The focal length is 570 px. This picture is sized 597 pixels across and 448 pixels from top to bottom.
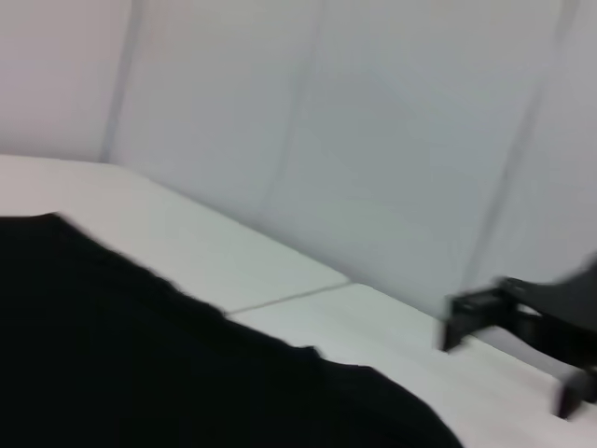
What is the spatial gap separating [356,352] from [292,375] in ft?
0.53

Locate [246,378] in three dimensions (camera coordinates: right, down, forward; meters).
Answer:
(-0.039, 0.130, 0.489)

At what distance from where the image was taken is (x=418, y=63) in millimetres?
905

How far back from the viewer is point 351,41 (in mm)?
953

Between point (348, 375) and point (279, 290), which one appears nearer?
point (348, 375)

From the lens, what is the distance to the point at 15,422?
0.35 meters

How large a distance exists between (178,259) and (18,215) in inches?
7.88

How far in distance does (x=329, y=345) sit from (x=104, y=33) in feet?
2.57

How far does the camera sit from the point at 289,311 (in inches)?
27.94

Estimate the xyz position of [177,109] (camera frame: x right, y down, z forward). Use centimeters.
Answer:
(-22.4, -23.0, 111.6)

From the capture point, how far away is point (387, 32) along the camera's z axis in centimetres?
92.4

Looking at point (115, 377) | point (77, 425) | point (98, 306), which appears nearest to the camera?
point (77, 425)

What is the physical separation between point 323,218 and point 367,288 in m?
0.15

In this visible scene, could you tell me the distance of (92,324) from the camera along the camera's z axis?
1.660 ft

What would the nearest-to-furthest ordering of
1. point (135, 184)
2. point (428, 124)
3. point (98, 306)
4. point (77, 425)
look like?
point (77, 425) < point (98, 306) < point (428, 124) < point (135, 184)

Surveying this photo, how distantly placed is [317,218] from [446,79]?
0.31 metres

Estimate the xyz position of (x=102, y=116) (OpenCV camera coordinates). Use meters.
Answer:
(-0.381, -0.223, 1.148)

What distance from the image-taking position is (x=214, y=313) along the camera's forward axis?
0.60m

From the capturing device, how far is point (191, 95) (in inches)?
43.28

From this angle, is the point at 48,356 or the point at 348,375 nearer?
the point at 48,356

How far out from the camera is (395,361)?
67.1 cm

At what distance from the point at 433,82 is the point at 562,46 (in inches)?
7.27

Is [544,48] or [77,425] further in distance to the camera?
[544,48]
